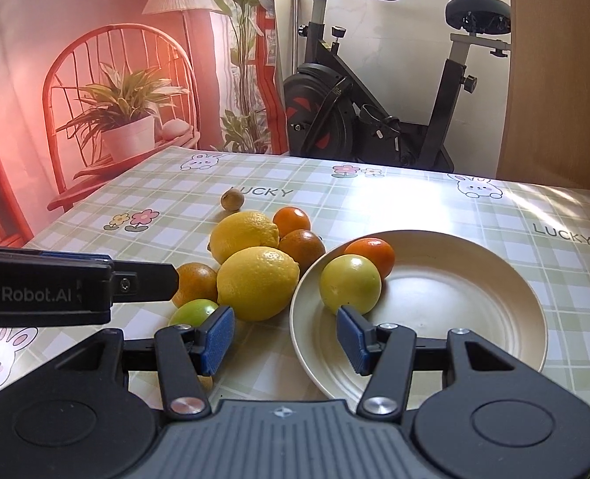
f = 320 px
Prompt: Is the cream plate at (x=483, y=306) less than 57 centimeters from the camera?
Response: Yep.

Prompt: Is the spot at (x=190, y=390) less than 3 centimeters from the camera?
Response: Nope.

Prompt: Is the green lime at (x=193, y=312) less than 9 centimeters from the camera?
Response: Nope.

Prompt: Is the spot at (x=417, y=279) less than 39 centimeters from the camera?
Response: Yep.

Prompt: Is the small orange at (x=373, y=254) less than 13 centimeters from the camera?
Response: Nope.

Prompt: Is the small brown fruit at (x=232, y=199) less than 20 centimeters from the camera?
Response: Nope.

